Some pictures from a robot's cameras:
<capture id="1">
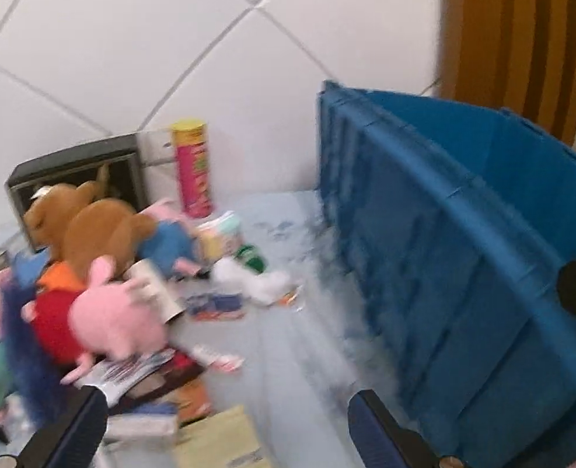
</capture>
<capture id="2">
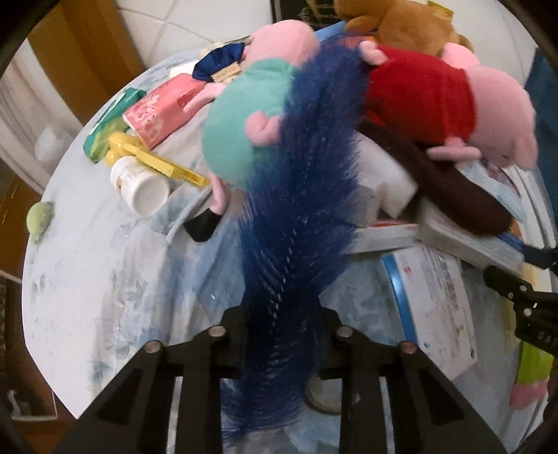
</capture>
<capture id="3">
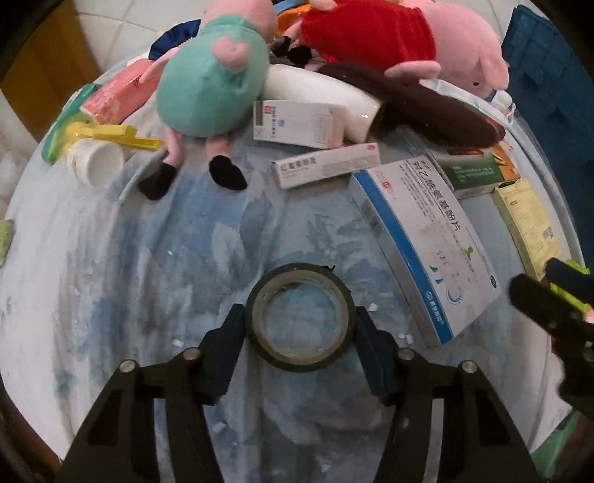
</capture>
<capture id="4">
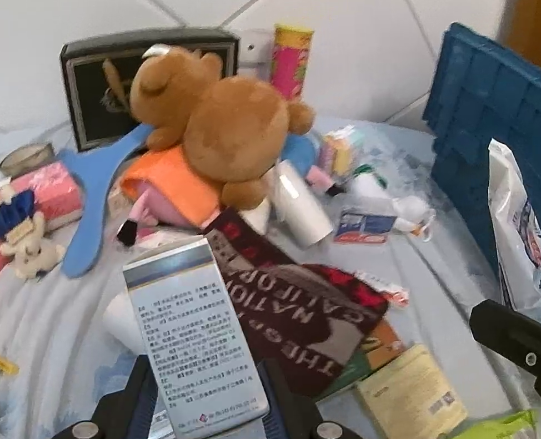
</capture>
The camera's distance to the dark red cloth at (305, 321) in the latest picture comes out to 29.6 cm.
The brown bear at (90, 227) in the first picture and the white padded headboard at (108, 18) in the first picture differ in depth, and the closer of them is the brown bear.
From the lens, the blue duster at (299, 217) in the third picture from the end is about 9.4 cm away.
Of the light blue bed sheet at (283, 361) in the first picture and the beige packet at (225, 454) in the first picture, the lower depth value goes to the beige packet.
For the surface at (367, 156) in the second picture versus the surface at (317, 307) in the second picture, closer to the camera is the surface at (317, 307) in the second picture.
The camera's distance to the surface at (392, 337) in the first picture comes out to 35.7 cm.
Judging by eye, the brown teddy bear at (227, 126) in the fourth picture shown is 31.9 cm from the camera.
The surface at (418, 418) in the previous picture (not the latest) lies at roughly 4.4 cm from the camera.
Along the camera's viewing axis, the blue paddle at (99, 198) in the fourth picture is 36.5 cm out.
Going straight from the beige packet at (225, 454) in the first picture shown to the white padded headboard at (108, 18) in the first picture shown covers 77.9 cm.
